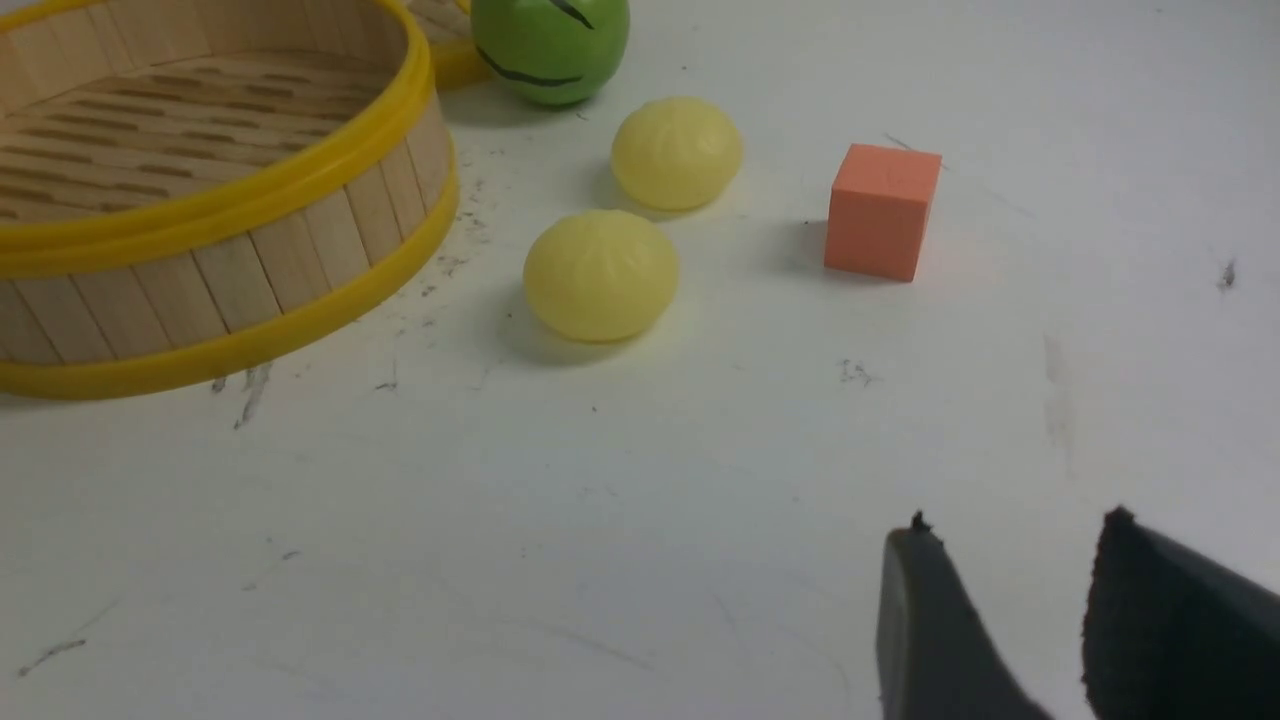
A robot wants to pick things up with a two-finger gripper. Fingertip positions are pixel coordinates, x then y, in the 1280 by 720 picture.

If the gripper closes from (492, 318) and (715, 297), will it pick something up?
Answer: Yes

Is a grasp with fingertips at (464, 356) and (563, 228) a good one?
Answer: No

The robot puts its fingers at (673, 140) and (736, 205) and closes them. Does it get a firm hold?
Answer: Yes

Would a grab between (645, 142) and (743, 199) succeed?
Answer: Yes

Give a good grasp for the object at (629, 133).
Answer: [[591, 213], [754, 147]]

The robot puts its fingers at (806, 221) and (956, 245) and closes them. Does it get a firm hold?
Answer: Yes

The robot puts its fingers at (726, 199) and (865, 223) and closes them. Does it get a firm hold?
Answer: No

